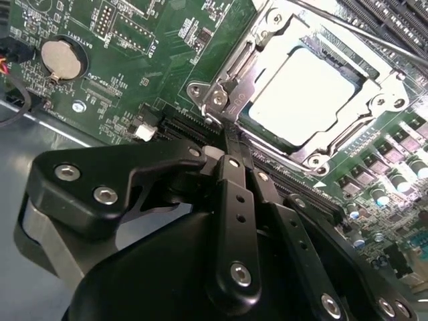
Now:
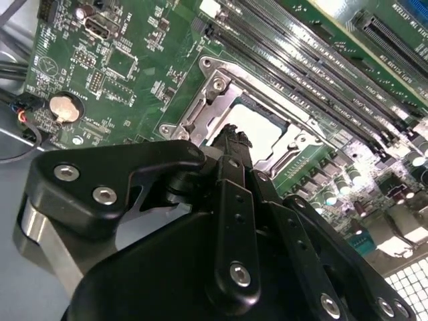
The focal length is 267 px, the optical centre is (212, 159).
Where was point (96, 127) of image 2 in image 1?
[103, 88]
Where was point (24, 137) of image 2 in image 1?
[8, 100]
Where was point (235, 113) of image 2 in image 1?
[295, 62]
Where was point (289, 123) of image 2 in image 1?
[365, 78]
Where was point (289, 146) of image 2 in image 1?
[359, 113]
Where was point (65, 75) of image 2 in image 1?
[61, 10]
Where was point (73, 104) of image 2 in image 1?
[73, 53]
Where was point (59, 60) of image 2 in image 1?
out of view
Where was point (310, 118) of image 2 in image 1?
[393, 71]
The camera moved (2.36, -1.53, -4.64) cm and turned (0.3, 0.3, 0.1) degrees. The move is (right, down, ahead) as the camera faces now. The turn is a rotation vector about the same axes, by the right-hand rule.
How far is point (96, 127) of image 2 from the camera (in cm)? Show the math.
In image 1: (103, 88)
Lens distortion: small
With the camera's turn undone = (103, 88) rotated by (-0.3, -0.3, -0.1) degrees = (101, 90)
Shift in y = 90 - 127 = -37 px
Pixels from centre = 90 - 159 = -69 px
Depth = (focal length * move down - pixels from centre * move ahead) / shift = (267 * (-1.53) - (-69) * (-4.64)) / (-37) = (-408.51 - 320.16) / (-37) = -728.67 / (-37) = 19.7 cm
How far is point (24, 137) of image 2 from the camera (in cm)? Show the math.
In image 1: (8, 100)
Lens distortion: small
With the camera's turn undone = (8, 100) rotated by (-0.3, -0.3, -0.1) degrees = (6, 102)
Shift in y = 102 - 137 = -35 px
Pixels from centre = 102 - 159 = -57 px
Depth = (focal length * move down - pixels from centre * move ahead) / shift = (267 * (-1.53) - (-57) * (-4.64)) / (-35) = (-408.51 - 264.48) / (-35) = -672.99 / (-35) = 19.2 cm
